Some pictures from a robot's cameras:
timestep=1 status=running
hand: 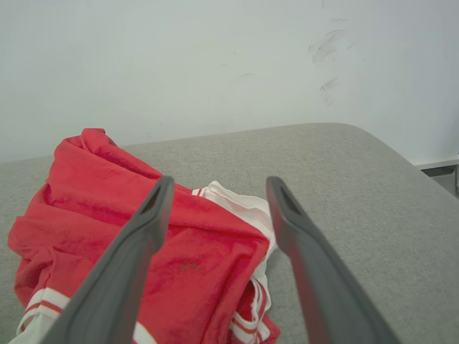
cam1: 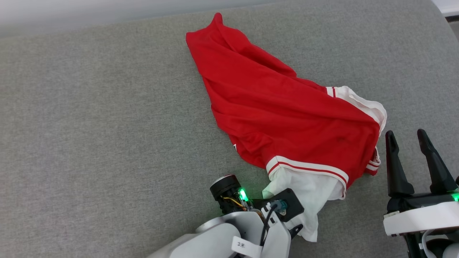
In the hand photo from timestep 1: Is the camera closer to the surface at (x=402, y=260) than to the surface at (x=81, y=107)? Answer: yes
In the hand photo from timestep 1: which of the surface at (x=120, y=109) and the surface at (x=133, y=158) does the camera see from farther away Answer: the surface at (x=120, y=109)
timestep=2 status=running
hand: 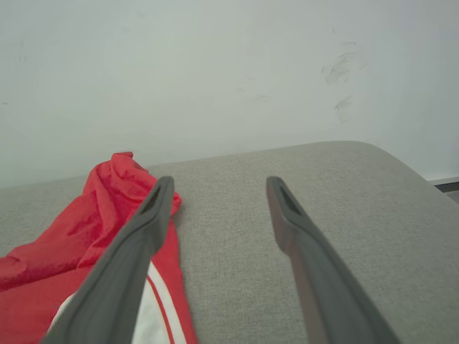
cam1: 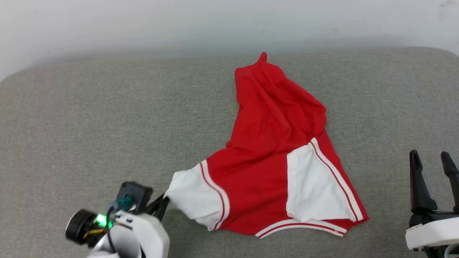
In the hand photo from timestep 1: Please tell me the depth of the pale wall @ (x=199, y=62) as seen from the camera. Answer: 520 mm
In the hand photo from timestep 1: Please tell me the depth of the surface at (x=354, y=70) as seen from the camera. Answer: 578 mm
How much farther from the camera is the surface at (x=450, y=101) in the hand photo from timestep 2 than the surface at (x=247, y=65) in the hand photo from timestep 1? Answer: 93 mm
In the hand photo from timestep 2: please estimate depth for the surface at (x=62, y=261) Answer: 252 mm
